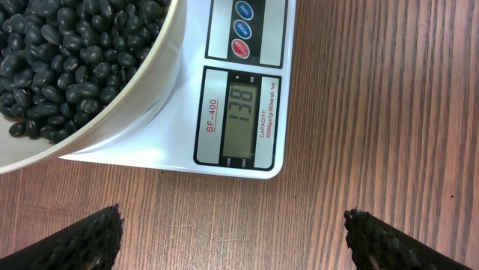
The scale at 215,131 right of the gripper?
no
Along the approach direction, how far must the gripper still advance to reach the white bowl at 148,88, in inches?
1.1in
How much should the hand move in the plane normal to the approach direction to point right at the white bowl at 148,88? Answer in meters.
left 0.037m and up 0.045m
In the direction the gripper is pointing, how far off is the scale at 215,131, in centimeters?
8.0cm
